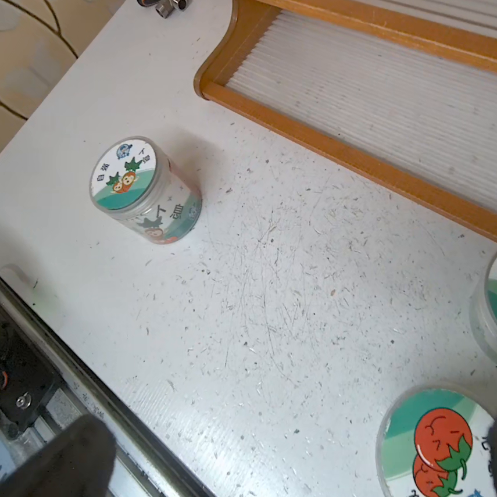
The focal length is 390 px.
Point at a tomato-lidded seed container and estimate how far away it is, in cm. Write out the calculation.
Location: (142, 190)
Endpoints: (125, 225), (168, 159)
Size in pixels = sqrt((168 - 125)**2 + (225 - 159)**2) = 79 px
Physical size ~ 7.7 cm
Distance from the camera = focal length * physical size / size in pixels = 390 * 7.7 / 79 = 38.0 cm
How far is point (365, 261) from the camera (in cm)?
38.2
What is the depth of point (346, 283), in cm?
37.9
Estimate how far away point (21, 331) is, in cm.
45.6
